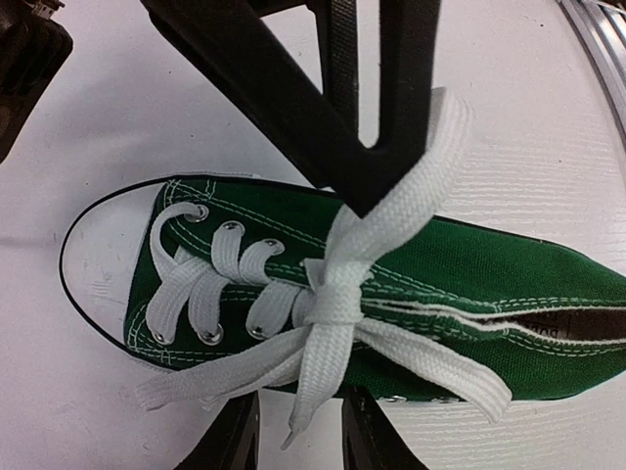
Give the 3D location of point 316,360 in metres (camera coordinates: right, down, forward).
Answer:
(0.003, 0.031, 0.073)

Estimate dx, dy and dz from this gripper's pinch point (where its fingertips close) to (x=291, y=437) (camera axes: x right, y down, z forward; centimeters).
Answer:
(-0.5, 2.8, 1.7)

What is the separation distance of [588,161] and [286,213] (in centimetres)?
18.2

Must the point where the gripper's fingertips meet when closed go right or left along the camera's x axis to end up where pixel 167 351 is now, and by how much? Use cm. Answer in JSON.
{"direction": "left", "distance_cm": 5.0}

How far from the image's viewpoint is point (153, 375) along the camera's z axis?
14.4 cm

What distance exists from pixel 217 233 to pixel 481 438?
14.6 cm

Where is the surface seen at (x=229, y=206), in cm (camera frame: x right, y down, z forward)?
(-2.9, -0.9, 12.6)

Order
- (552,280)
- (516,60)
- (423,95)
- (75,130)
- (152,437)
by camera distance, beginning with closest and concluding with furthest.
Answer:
(423,95) → (552,280) → (152,437) → (516,60) → (75,130)

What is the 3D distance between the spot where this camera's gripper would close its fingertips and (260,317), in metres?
0.029

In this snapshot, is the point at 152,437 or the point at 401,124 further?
the point at 152,437

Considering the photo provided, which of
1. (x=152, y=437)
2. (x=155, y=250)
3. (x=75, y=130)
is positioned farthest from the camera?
(x=75, y=130)

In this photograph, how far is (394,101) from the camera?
0.063m

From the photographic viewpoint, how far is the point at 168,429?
0.445 feet

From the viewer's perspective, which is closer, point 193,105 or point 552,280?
point 552,280

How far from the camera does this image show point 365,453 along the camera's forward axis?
63mm

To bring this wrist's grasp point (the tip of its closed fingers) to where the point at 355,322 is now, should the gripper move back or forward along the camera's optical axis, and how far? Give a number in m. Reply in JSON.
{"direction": "back", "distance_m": 0.019}

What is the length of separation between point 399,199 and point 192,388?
7.8cm

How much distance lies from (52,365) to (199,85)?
0.200m

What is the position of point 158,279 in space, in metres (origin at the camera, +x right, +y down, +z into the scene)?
(-0.053, 0.018, 0.112)

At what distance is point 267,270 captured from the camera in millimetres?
97

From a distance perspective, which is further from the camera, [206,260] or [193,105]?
[193,105]

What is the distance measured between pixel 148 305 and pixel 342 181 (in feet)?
0.255

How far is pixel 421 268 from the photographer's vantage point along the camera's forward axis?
0.105m

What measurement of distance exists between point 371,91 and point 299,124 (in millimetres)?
131

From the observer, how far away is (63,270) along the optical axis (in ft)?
0.399

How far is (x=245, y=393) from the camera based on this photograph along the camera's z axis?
8.4 centimetres

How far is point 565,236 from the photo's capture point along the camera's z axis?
13.8 cm
